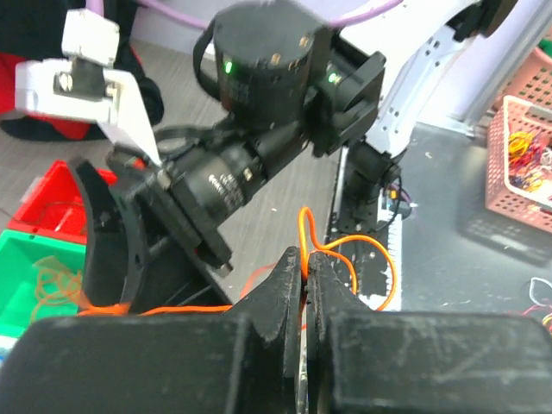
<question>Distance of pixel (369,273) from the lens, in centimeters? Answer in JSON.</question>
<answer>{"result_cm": 60.5}</answer>
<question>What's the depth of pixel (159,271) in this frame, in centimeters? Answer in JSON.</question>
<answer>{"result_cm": 21.9}</answer>
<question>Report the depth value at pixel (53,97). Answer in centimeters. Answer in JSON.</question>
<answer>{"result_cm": 18.6}</answer>
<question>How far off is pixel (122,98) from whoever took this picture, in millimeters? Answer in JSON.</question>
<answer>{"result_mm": 206}</answer>
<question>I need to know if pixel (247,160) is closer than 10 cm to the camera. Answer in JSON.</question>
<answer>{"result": false}</answer>
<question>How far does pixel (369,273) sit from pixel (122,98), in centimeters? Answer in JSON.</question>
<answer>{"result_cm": 49.4}</answer>
